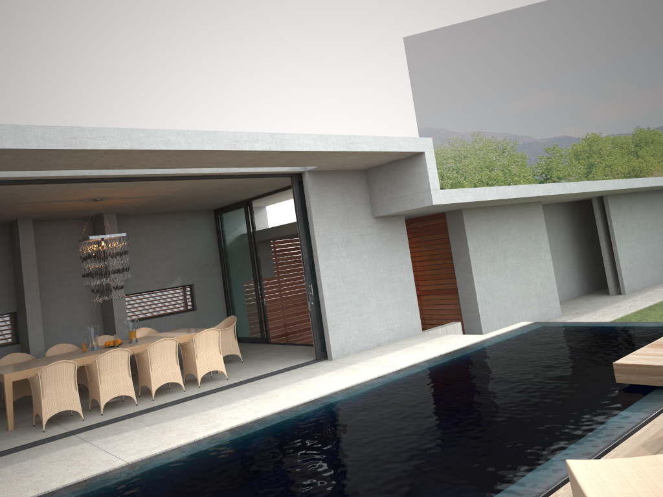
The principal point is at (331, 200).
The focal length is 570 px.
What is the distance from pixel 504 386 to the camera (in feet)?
21.5

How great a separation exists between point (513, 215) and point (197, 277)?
7.70m

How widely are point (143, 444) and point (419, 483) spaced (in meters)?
3.47

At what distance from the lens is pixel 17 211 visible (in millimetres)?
9804

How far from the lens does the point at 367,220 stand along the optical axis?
1070 cm

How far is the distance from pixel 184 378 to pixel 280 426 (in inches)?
139

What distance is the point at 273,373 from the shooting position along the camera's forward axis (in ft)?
30.0

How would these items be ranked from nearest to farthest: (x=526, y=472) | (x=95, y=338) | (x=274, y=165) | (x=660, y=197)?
1. (x=526, y=472)
2. (x=274, y=165)
3. (x=660, y=197)
4. (x=95, y=338)

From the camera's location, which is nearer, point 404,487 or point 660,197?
point 404,487

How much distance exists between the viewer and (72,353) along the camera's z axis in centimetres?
927

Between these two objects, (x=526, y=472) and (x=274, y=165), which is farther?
(x=274, y=165)

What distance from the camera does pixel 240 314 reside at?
13.4 m

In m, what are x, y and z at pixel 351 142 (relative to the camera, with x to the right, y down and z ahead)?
(0.30, -0.88, 8.69)

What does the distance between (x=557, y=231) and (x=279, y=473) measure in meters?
15.0

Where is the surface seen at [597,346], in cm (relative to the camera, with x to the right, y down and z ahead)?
(367, 202, 790)

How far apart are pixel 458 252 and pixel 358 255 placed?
3.26 metres

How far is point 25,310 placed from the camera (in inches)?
415

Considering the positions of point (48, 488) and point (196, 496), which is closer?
point (196, 496)

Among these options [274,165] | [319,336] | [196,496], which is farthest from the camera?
[319,336]

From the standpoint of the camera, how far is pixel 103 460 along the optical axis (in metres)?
5.94

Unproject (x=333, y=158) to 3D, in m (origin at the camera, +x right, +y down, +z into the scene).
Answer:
(0.04, -0.66, 9.13)

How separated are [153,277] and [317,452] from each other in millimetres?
8567

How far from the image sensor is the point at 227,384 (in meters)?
8.78
